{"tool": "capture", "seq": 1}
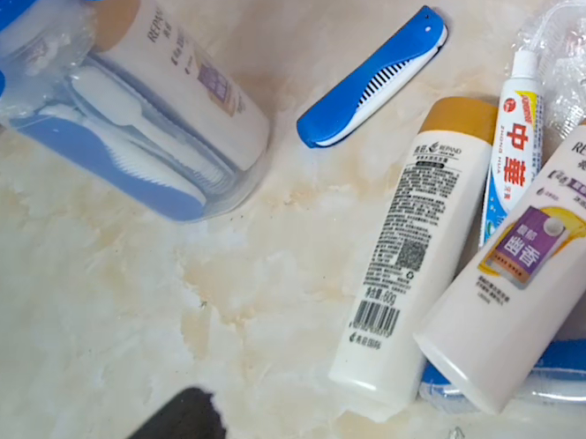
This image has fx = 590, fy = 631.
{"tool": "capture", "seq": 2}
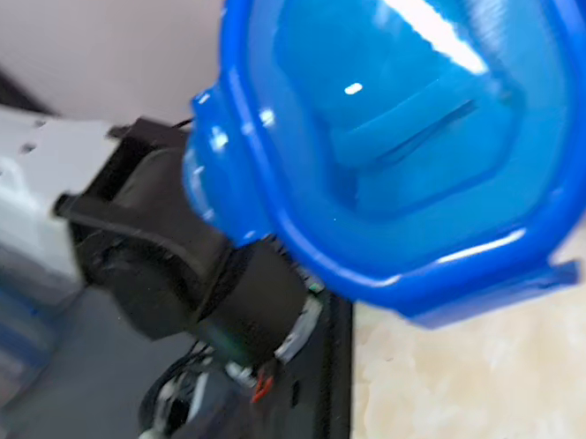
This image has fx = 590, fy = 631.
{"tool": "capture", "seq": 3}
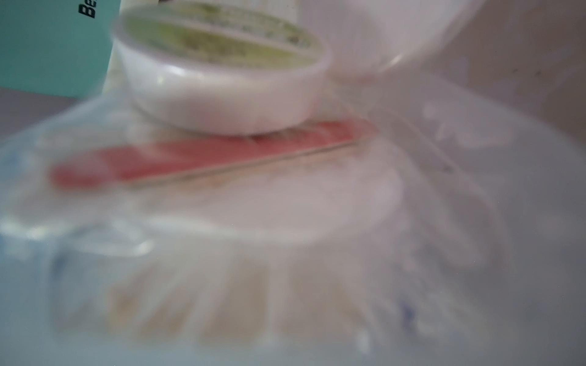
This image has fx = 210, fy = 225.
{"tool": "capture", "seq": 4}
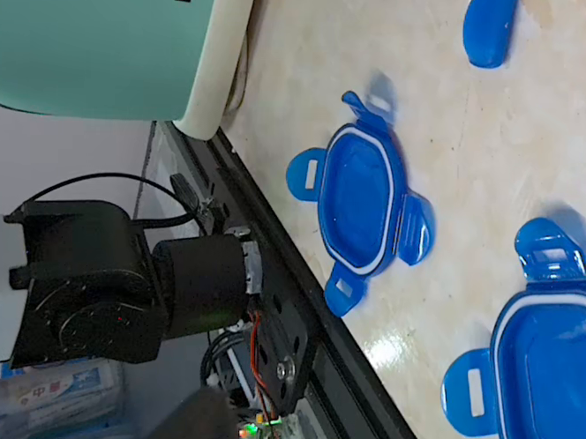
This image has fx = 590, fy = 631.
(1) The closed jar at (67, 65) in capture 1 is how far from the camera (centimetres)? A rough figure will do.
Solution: Approximately 27 centimeters.
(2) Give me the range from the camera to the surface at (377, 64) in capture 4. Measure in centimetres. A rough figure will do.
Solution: Approximately 35 centimeters.
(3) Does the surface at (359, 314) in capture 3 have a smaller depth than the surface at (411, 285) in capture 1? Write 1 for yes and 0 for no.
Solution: 1
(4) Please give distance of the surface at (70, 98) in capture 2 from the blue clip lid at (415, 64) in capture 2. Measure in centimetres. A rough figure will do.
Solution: Approximately 68 centimeters.
